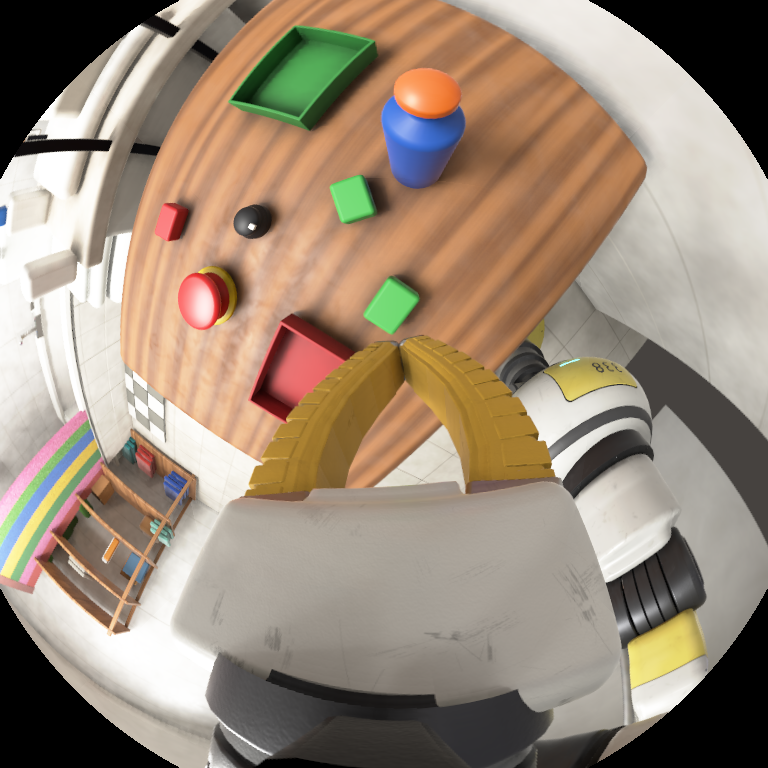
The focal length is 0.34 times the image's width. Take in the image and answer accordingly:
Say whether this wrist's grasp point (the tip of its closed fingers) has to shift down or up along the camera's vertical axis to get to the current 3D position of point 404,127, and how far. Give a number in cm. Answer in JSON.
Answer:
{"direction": "up", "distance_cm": 14.1}

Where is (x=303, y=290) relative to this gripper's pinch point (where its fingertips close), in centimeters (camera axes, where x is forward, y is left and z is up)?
(13.0, 11.1, 9.9)

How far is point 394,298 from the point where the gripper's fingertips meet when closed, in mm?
127

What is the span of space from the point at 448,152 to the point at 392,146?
3.9cm

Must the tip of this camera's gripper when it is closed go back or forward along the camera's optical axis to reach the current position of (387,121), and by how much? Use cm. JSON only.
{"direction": "back", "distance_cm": 6.2}

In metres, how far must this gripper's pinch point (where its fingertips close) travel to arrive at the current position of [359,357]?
0.04

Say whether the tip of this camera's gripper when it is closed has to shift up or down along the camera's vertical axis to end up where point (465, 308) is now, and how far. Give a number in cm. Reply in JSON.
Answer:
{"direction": "up", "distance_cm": 7.5}

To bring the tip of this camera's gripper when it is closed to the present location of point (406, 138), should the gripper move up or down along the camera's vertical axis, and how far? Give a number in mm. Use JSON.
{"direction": "up", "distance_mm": 136}

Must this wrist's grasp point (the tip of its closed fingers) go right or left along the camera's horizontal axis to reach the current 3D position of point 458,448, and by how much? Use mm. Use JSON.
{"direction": "right", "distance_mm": 19}

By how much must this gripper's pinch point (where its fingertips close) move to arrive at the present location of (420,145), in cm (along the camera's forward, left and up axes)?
(-5.3, -1.1, 13.3)

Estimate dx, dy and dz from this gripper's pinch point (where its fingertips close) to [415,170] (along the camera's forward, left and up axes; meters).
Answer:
(-0.004, -0.014, 0.159)

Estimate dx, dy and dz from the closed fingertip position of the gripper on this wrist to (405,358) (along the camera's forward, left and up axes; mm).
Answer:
(-16, -1, -1)

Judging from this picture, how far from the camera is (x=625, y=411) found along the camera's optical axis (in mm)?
245

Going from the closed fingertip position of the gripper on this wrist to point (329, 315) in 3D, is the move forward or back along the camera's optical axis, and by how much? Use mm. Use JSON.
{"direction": "forward", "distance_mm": 145}

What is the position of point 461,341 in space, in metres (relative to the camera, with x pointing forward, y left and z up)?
(0.317, -0.097, 0.053)

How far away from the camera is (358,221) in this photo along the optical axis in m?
0.25

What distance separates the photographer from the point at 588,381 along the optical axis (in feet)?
0.91

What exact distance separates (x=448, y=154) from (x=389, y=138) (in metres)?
0.04

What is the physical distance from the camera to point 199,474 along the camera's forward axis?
6.464 ft

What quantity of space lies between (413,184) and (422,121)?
4.83 inches
